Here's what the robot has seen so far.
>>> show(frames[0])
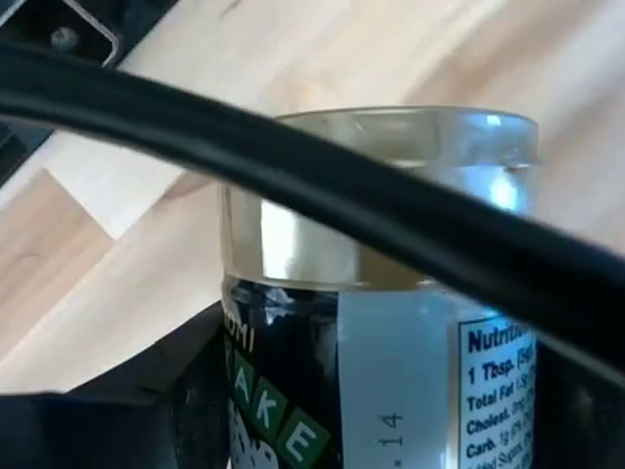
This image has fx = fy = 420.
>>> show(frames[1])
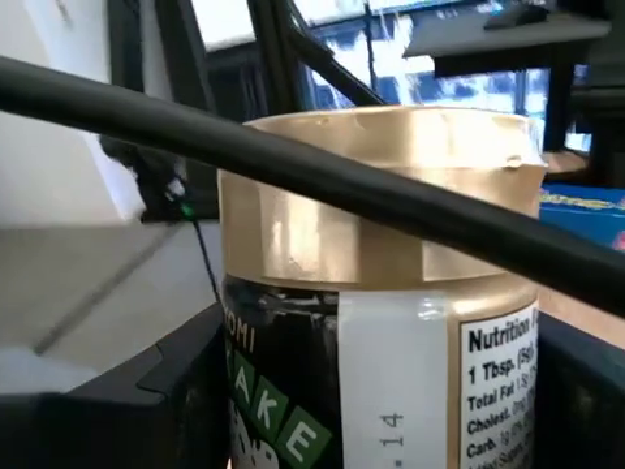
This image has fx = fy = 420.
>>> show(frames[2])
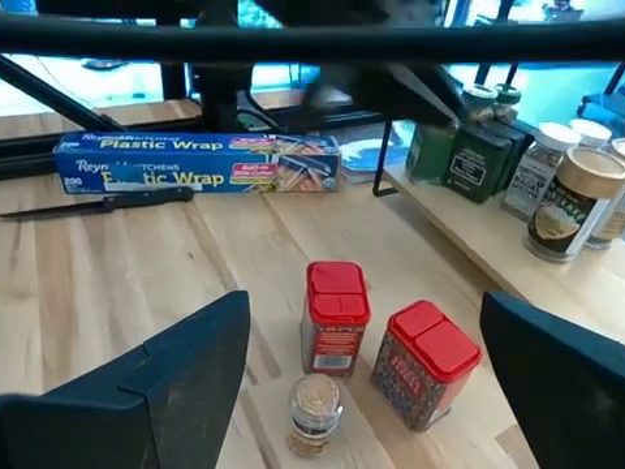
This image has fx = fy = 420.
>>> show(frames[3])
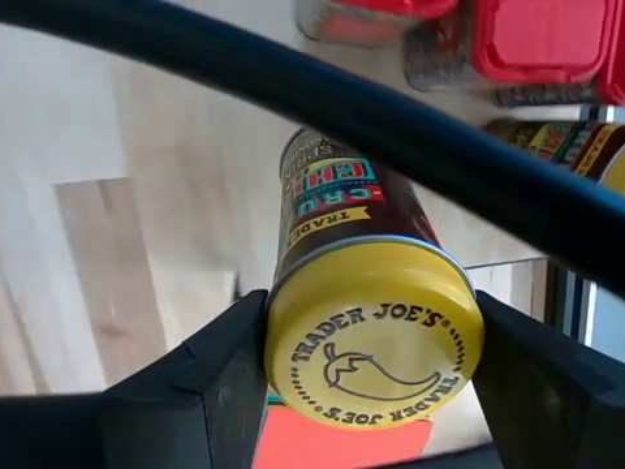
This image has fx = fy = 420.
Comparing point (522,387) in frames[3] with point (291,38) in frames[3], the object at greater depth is point (291,38) in frames[3].
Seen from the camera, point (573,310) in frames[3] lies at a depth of 29.6 cm.
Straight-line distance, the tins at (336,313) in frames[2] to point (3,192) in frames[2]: 46.0 cm.
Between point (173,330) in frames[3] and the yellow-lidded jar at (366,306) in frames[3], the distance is 23.0 cm.
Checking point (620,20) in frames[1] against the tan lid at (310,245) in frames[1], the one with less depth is the tan lid at (310,245) in frames[1].
